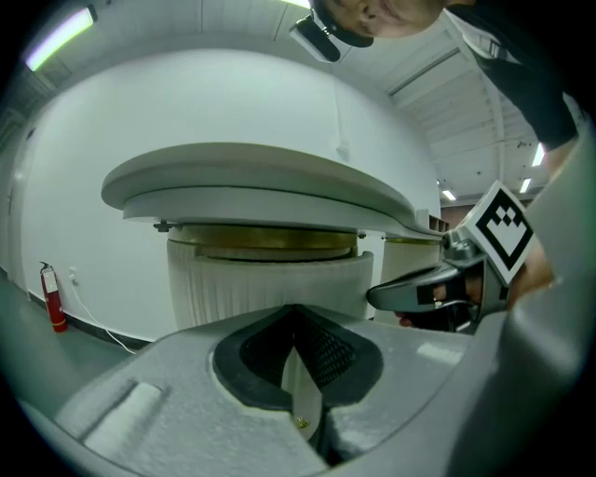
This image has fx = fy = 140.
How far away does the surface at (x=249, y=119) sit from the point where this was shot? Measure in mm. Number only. 619
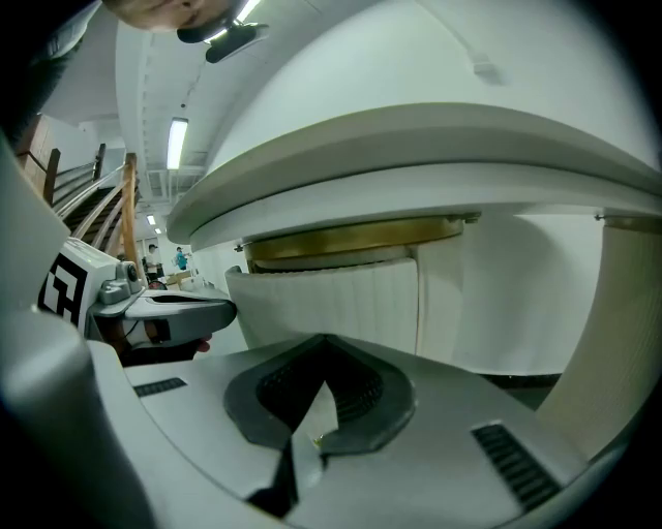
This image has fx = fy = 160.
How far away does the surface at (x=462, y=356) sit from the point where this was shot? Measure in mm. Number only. 499
